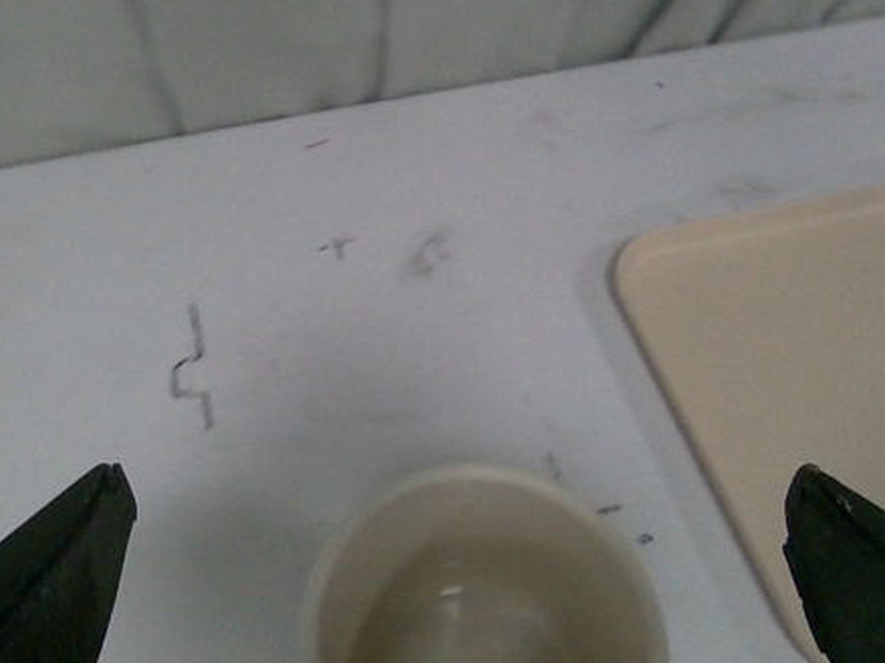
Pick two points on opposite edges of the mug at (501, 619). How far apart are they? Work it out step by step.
Actual size ≈ 9.5 cm
Edge pixels: (305, 619), (662, 619)
Size in the image = 662 - 305 = 357 px
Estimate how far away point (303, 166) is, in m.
0.454
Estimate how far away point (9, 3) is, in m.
0.367
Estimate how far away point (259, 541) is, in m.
0.317
